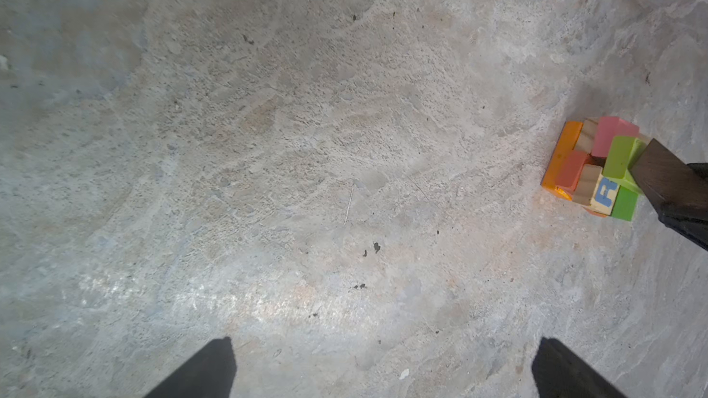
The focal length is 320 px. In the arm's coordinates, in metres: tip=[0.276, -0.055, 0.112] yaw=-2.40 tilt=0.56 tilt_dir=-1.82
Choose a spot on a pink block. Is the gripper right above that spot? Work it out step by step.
Pink block: at (612, 125)
Where the gripper would land: (296, 236)
Error right in the picture ≈ 0.232 m
Error up in the picture ≈ 0.056 m
Picture right, in the arm's axes = (cos(yaw), sin(yaw)) = (cos(-2.40), sin(-2.40)) = (-0.737, -0.675)
Picture up, in the arm's axes = (-sin(yaw), cos(yaw)) = (0.675, -0.737)
Move = error right × picture right + error up × picture up = 0.232 × (-0.737, -0.675) + 0.056 × (0.675, -0.737) = (-0.133, -0.198) m
Target = tip + move = (0.276, -0.055) + (-0.133, -0.198) = (0.143, -0.253) m
Length of the move = √((-0.133)² + (-0.198)²) = 0.239 m
Lined up (within 0.02 m)? 0.239 ≥ 0.02, so no
